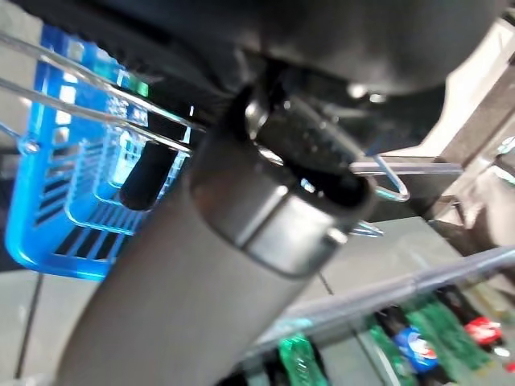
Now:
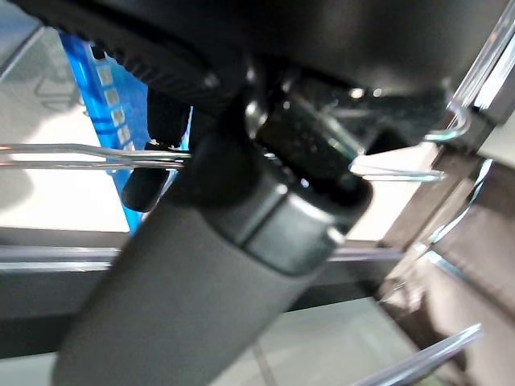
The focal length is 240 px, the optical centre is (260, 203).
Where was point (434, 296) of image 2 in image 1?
[494, 211]
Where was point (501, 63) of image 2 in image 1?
out of view
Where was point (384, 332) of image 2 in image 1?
[433, 248]
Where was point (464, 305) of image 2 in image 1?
out of view
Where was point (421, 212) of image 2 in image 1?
[490, 120]
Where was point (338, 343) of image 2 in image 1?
[386, 256]
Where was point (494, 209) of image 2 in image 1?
out of view
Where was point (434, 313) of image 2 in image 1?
[490, 230]
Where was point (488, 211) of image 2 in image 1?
out of view
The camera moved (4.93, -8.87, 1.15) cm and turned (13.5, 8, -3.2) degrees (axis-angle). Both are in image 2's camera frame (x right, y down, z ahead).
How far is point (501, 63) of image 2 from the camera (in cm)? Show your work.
Match in image 1: out of view, so can't triangulate
Estimated depth ≈ 71.6 cm
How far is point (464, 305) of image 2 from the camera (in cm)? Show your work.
Match in image 1: out of view, so can't triangulate
Estimated depth ≈ 114.7 cm
